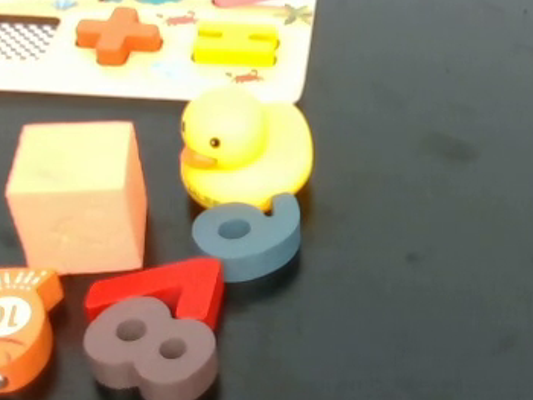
In reality, the duck is 4.1cm wide.
